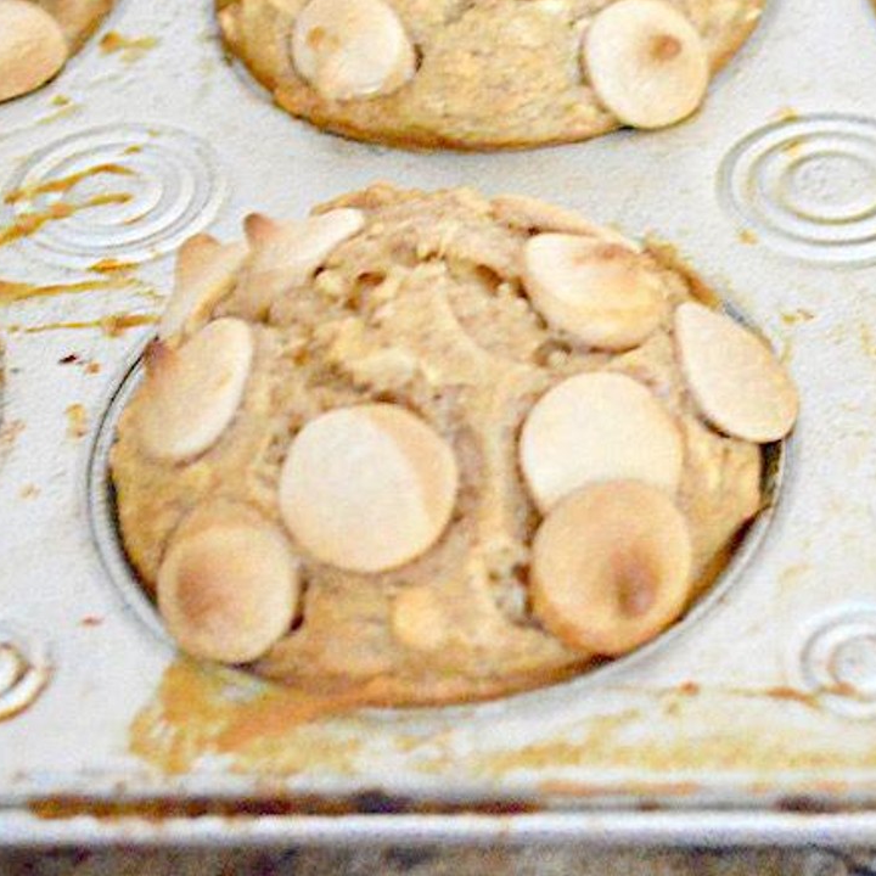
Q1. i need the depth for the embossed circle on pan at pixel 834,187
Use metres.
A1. 0.217 m

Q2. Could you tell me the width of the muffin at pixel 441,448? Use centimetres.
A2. 4.8 cm

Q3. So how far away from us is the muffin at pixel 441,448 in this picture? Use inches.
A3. 7.3 in

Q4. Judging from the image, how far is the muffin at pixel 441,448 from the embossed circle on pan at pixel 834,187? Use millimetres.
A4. 46 mm

